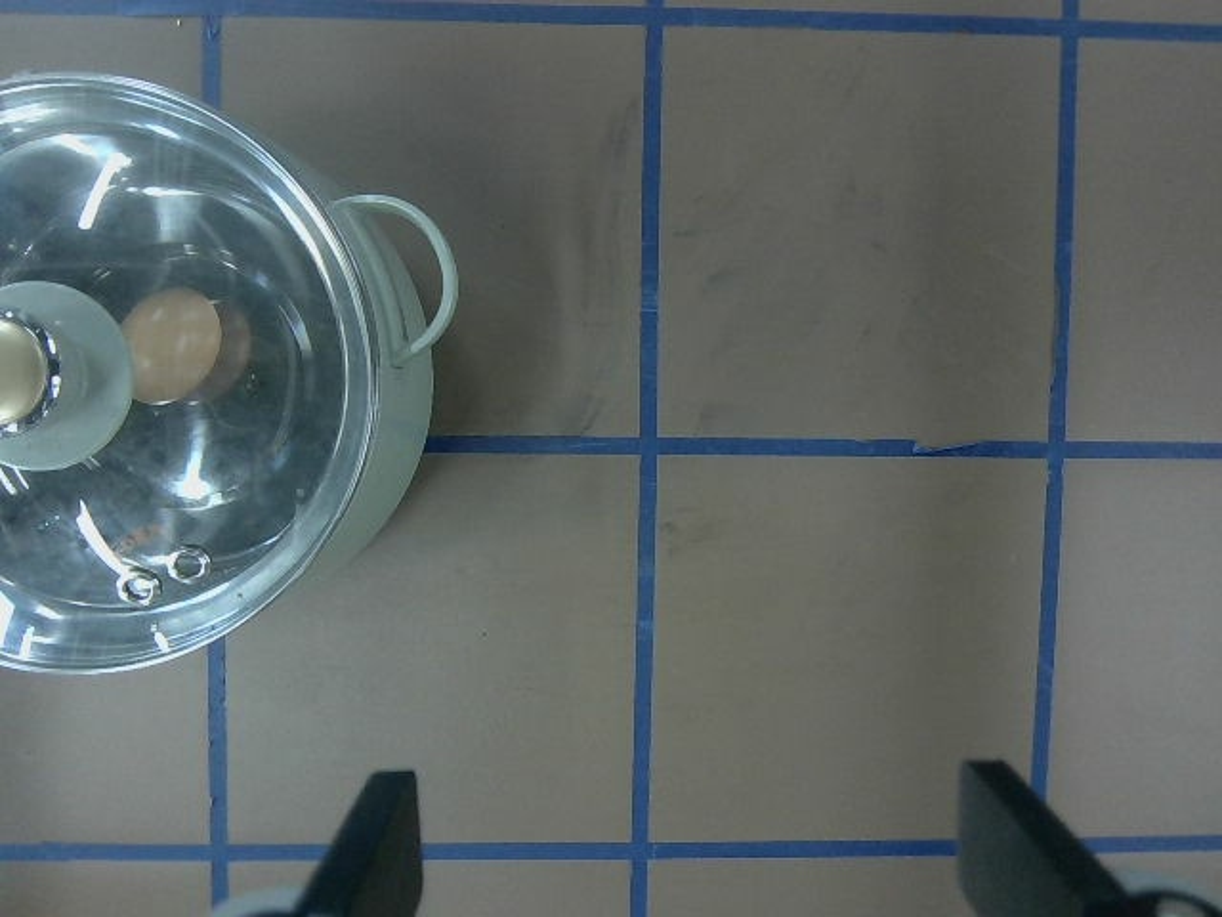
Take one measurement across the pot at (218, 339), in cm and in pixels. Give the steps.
Actual span ≈ 21.3 cm
Opposite edges: (228, 119), (228, 631)
Apparent span = 631 − 119 = 512 px
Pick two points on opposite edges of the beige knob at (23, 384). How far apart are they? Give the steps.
Actual span ≈ 3.1 cm
Opposite edges: (23, 327), (23, 417)
Apparent span = 417 − 327 = 90 px
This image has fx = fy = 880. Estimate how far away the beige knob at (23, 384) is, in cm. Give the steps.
Depth = focal length × actual span ÷ apparent span = 880 × 3.1 ÷ 90 = 30.3 cm
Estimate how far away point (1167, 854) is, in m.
0.531
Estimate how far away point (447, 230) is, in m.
0.491
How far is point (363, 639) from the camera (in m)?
0.505
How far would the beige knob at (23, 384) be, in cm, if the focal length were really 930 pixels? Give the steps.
Depth = focal length × actual span ÷ apparent span = 930 × 3.1 ÷ 90 = 32.0 cm
